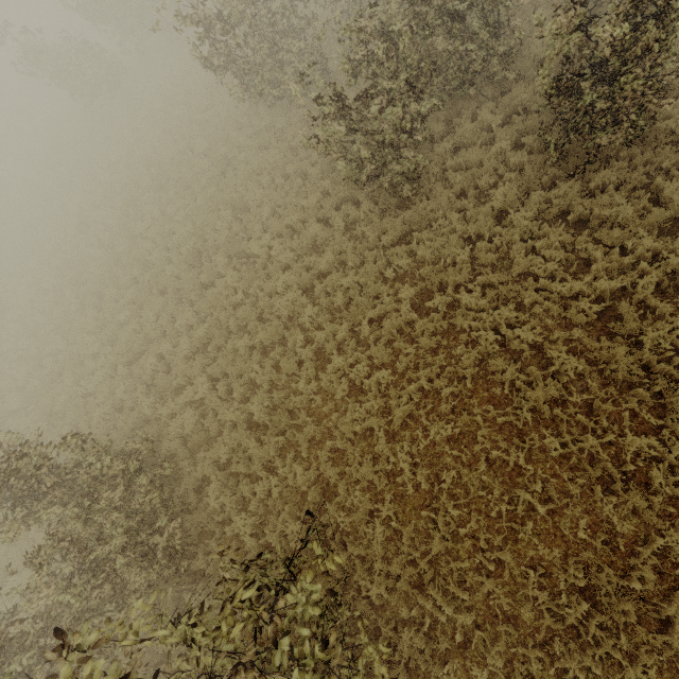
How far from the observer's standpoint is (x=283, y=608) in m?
3.88

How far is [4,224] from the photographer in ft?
76.4

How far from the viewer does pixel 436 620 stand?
6281mm

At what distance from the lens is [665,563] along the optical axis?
5.39 meters

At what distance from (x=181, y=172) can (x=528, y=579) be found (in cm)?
1874

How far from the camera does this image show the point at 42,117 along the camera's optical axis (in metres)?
29.8

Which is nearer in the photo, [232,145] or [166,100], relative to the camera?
[232,145]

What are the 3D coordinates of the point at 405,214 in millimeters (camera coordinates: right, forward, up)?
(1892, 9688, 3557)

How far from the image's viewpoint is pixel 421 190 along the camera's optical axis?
9.80m

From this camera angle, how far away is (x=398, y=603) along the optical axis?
6613 mm

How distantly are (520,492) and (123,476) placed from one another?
882 centimetres

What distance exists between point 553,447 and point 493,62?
952 cm

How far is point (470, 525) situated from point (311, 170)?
37.5ft

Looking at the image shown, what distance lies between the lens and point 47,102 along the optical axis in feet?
109

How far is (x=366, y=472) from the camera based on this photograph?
7324mm

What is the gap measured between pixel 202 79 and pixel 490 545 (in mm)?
24711

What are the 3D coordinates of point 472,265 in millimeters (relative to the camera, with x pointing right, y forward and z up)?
(3376, 8609, 1870)

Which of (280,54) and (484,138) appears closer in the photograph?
(484,138)

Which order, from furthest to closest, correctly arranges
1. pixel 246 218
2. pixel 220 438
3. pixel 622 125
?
pixel 246 218 → pixel 220 438 → pixel 622 125

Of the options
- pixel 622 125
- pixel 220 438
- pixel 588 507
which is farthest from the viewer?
pixel 220 438

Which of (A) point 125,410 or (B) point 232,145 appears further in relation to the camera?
(B) point 232,145

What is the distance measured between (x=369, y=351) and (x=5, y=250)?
994 inches
